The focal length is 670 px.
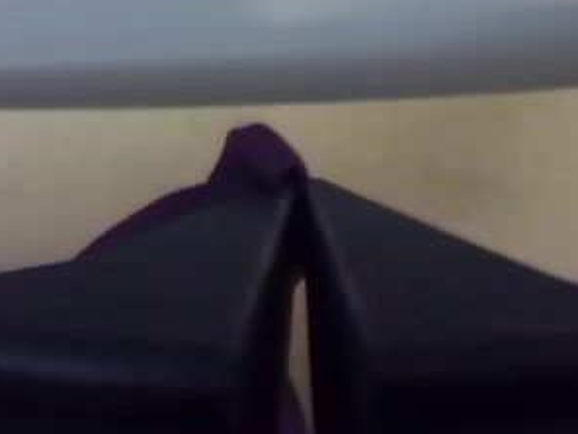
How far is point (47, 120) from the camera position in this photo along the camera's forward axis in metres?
0.26

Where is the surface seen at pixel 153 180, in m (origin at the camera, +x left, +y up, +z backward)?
(0.052, 0.013, -0.256)

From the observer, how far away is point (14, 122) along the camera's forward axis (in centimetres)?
26.1

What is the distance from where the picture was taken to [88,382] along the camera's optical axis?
0.04m

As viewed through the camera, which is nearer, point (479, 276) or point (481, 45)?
point (479, 276)

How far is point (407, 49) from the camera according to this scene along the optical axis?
334mm

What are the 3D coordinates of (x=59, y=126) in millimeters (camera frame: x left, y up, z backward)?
(93, 33, -261)

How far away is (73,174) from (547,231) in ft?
0.61

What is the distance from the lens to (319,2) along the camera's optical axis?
290 millimetres

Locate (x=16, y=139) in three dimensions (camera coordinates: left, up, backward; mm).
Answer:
(111, 27, -259)

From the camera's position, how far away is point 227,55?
32.6 cm

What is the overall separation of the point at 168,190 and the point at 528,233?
5.41 inches

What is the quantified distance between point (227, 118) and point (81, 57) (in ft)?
0.34

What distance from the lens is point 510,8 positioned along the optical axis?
309mm

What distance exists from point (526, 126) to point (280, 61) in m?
0.13

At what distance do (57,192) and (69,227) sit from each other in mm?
15

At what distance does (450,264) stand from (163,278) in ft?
0.09

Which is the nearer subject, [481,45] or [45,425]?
[45,425]

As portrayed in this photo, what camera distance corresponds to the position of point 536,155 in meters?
0.26

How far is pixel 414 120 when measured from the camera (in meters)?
0.26
